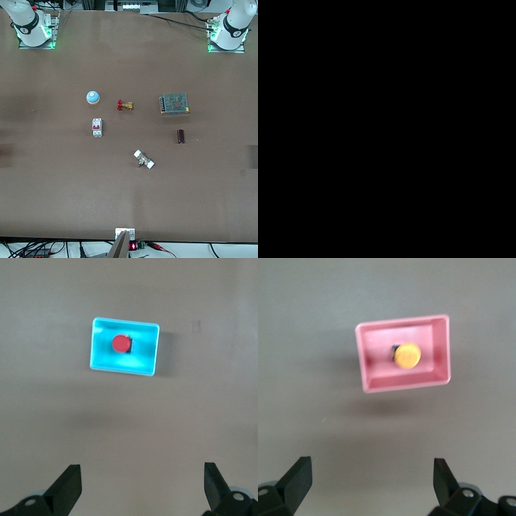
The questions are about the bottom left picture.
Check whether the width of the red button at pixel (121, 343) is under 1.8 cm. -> no
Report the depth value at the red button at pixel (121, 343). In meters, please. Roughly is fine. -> 0.43 m
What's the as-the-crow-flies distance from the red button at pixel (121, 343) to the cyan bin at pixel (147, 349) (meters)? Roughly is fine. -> 0.10 m
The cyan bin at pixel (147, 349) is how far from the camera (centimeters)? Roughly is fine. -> 52 cm
